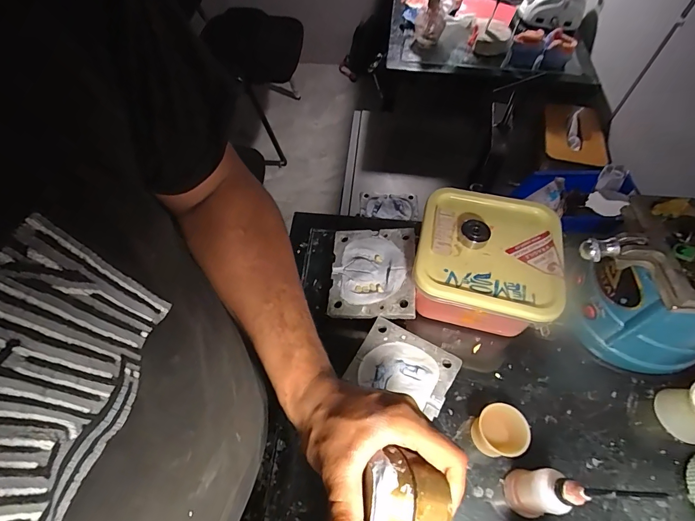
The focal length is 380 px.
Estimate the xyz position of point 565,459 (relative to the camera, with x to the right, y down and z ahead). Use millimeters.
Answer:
(250, 229, 437)

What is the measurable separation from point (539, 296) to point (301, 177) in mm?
1445

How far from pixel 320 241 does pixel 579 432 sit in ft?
1.39

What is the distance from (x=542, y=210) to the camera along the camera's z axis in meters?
0.49

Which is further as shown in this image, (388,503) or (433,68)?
(433,68)

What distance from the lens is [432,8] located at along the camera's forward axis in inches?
36.09

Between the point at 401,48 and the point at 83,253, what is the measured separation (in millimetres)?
1000

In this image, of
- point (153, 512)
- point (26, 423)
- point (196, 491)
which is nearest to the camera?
point (26, 423)

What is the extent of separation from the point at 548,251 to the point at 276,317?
34.8 cm

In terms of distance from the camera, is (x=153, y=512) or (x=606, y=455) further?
(x=606, y=455)

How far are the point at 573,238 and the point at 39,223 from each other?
0.68 meters

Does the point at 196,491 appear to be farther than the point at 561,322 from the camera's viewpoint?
No

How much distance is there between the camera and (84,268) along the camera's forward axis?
0.16m

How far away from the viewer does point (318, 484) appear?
1.365ft

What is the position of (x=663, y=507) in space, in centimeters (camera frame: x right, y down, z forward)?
(34.2, 26.7, 41.2)

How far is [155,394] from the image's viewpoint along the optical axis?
19.9 cm

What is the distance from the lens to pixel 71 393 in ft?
0.53

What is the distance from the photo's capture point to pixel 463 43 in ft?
3.00

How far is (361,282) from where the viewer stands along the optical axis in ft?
1.65

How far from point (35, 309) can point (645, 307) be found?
528mm

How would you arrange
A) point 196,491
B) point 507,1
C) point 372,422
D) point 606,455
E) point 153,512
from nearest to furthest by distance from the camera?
point 153,512 → point 196,491 → point 372,422 → point 606,455 → point 507,1

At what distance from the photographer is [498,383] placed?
48.2 cm

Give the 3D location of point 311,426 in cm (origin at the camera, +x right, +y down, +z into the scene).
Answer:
(-2.6, 12.2, 27.9)
